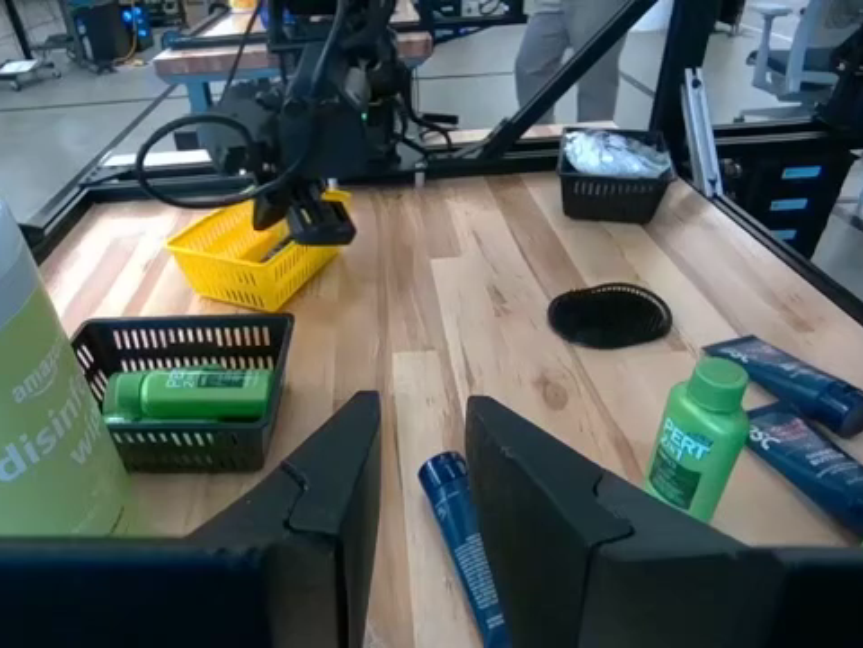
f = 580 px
Suppose a fan blew on the dark navy tube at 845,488 from the side that faces the centre of the picture. Which way would it get pushed, right or left?
right
For someone standing across from the camera and looking straight back at it, is the dark navy tube to the left or right of the green bottle at 702,438?
left
